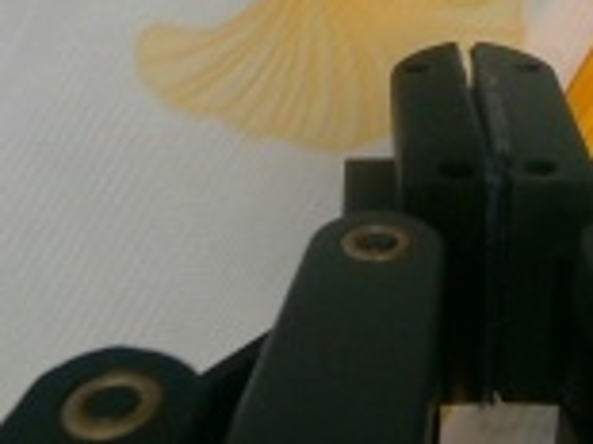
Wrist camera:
[request] How far back from the lens is the spot at (216, 1) in cm? Just the number.
[reply] 11.9
[request] Please compute the straight-line distance between the spot at (28, 1) and the spot at (571, 9). [cm] Just the number.
[reply] 7.8
[request] What's the as-the-crow-flies distance from the spot at (304, 63) to the spot at (21, 40) in cm? Just the number.
[reply] 4.1
[request] camera to the spot at (304, 63) distance pls
[cm] Just the number.
[reply] 11.5
